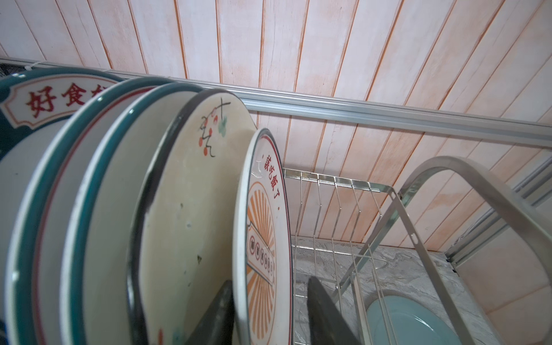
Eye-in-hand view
Suppose the wrist-camera picture is spun 180 degrees. Of the small painted sprig at pixel x=216, y=120 or the orange sunburst at pixel x=262, y=227, which ends up closer to the image's bottom?
Answer: the small painted sprig
If a horizontal line swept up the image from its bottom edge, which would it touch first, the orange sunburst at pixel x=262, y=227 or the small painted sprig at pixel x=216, y=120?
Answer: the orange sunburst
